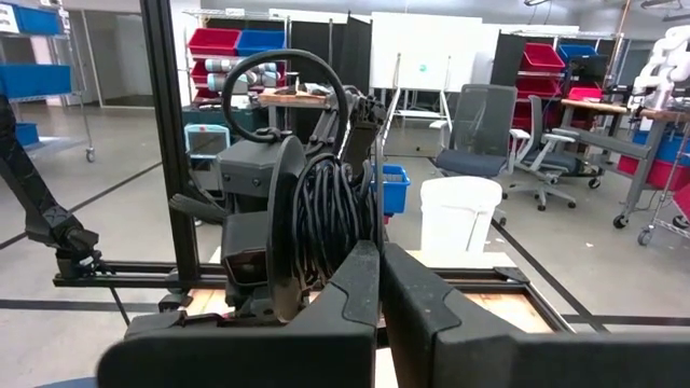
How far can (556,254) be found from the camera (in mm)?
2545

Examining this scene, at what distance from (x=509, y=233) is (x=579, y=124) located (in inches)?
74.24

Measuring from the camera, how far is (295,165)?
134 millimetres

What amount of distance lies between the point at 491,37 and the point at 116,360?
18.133 ft

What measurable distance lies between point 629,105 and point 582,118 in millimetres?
921

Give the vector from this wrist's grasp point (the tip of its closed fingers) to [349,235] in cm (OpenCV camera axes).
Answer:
(-0.9, -0.5, 1.0)

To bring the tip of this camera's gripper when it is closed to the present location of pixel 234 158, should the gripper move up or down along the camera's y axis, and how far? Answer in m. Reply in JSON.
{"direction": "up", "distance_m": 0.046}

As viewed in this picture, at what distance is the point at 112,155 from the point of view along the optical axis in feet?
14.13

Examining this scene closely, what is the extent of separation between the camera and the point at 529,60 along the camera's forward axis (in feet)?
14.01

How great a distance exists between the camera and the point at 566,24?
5.12 m

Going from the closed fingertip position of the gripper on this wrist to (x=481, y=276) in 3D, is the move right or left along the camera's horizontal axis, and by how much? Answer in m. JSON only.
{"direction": "right", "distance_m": 0.300}

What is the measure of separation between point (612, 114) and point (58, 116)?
23.476 ft

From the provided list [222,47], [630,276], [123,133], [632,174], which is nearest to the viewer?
[630,276]

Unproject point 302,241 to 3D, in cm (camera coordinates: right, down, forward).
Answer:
(-1.6, 1.6, 12.3)

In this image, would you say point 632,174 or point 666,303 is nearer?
point 666,303

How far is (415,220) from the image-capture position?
290.9 centimetres

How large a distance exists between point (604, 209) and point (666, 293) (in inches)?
57.63

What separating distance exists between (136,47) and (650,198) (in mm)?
6984

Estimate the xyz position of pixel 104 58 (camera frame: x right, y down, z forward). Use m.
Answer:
(-3.728, -2.108, 5.304)

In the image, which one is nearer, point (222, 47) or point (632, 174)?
point (632, 174)

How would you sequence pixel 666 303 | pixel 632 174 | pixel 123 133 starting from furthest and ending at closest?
1. pixel 123 133
2. pixel 632 174
3. pixel 666 303

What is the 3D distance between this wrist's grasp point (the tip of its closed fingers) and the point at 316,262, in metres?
0.02

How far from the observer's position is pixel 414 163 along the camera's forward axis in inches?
185.41

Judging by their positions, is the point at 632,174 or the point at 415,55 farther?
the point at 415,55

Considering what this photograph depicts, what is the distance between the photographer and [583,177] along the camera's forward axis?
4111mm

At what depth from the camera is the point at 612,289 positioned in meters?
2.15

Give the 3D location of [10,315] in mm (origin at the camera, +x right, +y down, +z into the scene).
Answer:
(-1661, 589, 1711)
